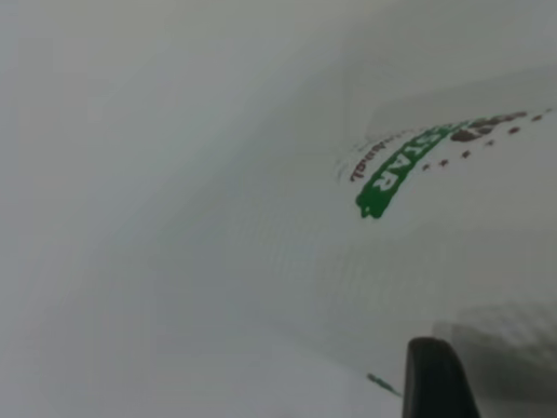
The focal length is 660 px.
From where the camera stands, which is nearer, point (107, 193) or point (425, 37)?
point (425, 37)

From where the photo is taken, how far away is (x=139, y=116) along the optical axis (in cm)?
30.9

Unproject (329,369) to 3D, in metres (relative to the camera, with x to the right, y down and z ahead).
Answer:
(0.020, 0.063, 0.256)

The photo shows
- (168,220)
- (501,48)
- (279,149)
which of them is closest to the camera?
(501,48)

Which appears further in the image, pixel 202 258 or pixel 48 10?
pixel 48 10

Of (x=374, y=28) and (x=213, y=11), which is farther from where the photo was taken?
(x=213, y=11)

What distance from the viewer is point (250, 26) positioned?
0.857 feet

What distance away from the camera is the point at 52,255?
1.208ft

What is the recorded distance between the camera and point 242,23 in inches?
10.39

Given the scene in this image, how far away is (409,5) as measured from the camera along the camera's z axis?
0.22 m

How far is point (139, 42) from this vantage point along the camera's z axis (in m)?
0.30

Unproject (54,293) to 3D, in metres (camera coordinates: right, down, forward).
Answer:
(-0.124, 0.047, 0.371)

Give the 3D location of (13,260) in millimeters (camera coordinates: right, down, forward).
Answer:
(-154, 31, 394)

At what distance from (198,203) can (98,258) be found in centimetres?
8.1

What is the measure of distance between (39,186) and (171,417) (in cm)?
14.5

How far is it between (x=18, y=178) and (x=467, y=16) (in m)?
0.27

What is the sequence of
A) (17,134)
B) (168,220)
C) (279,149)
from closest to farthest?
1. (279,149)
2. (168,220)
3. (17,134)

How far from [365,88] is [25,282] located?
25.1 cm

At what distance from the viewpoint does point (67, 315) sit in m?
0.37

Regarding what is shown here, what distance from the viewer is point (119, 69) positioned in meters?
0.31

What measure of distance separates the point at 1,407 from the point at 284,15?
0.32m

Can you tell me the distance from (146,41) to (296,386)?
164 millimetres

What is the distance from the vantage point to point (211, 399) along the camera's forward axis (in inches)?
11.86
